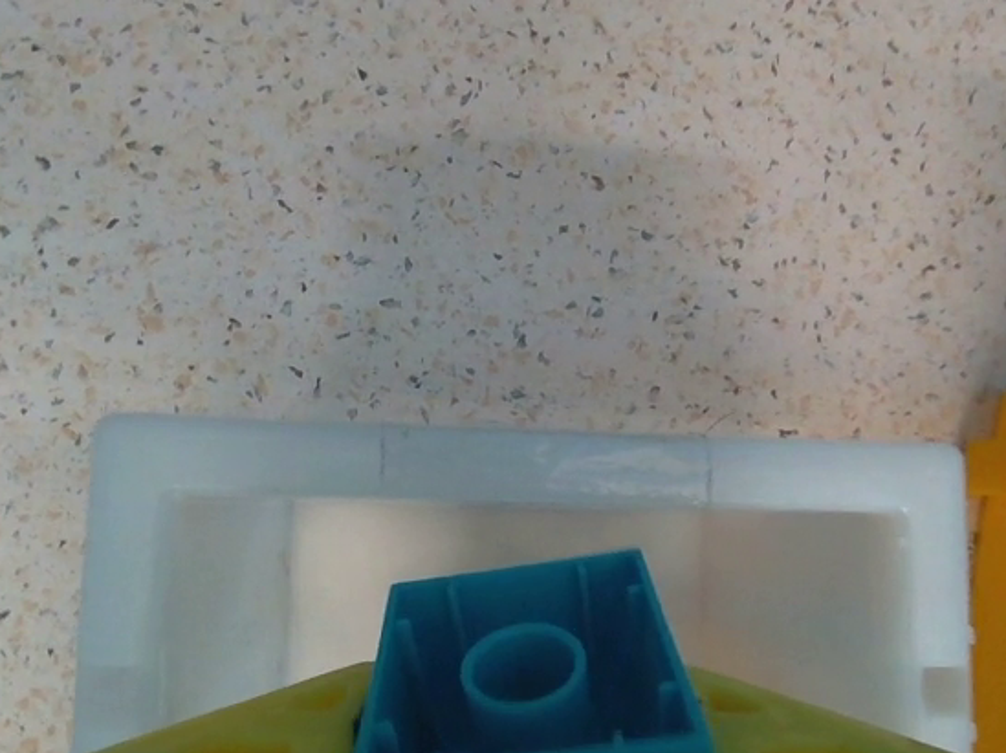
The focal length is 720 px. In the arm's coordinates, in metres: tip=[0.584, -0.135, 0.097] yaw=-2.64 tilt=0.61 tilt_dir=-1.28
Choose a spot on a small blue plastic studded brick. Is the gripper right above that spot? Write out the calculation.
Small blue plastic studded brick: pixel (532, 733)
Where the gripper would land: (524, 700)
Offset right in the image ≈ -0.003 m
Offset up in the image ≈ 0.001 m
Image right, in the arm's axes = (cos(yaw), sin(yaw)) = (cos(-2.64), sin(-2.64)) = (-0.877, -0.481)
Image up, in the arm's axes = (-sin(yaw), cos(yaw)) = (0.481, -0.877)
Move = offset right × image right + offset up × image up = -0.003 × (-0.877, -0.481) + 0.001 × (0.481, -0.877) = (0.003, 0.001) m
Target = tip + move = (0.584, -0.135) + (0.003, 0.001) = (0.587, -0.134) m
Distance to move = √(0.003² + 0.001²) = 0.003 m
Lined up (within 0.02 m)? 0.003 < 0.02, so yes
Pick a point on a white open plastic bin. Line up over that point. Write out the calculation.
White open plastic bin: pixel (515, 458)
Where the gripper would land: (524, 700)
Offset right in the image ≈ -0.002 m
Offset up in the image ≈ 0.032 m
Image right, in the arm's axes = (cos(yaw), sin(yaw)) = (cos(-2.64), sin(-2.64)) = (-0.877, -0.481)
Image up, in the arm's axes = (-sin(yaw), cos(yaw)) = (0.481, -0.877)
Move = offset right × image right + offset up × image up = -0.002 × (-0.877, -0.481) + 0.032 × (0.481, -0.877) = (0.017, -0.027) m
Target = tip + move = (0.584, -0.135) + (0.017, -0.027) = (0.601, -0.162) m
Distance to move = √(0.017² + (-0.027)²) = 0.032 m
Already lined up (within 0.02 m)? 0.032 ≥ 0.02, so no
